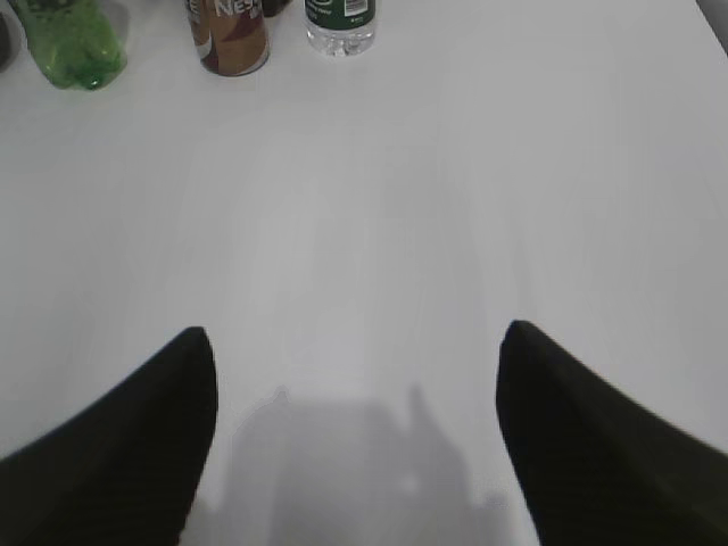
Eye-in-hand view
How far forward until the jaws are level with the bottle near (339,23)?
12.4 in
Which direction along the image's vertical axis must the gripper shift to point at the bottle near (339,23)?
up
